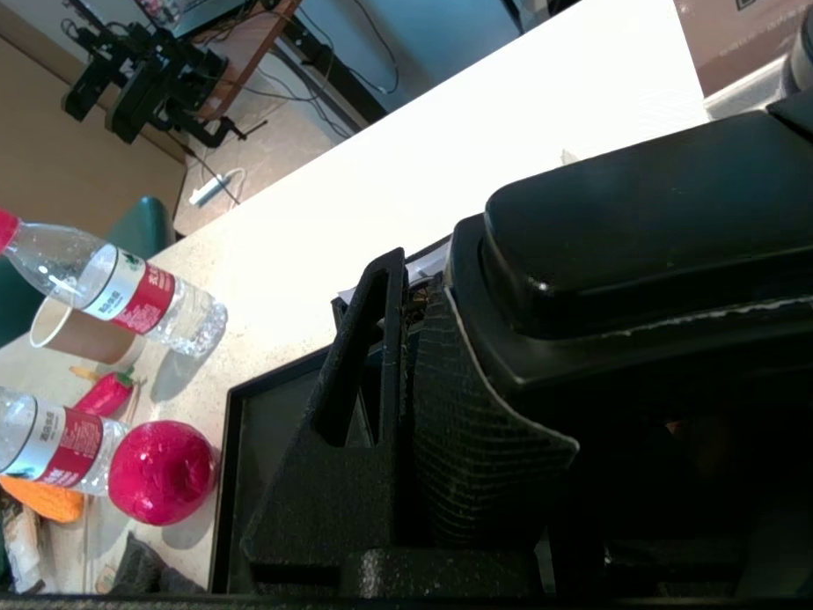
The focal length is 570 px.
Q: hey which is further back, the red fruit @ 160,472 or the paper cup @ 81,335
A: paper cup
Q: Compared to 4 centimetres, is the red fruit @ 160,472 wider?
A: yep
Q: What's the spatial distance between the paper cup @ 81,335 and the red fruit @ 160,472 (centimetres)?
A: 24.2
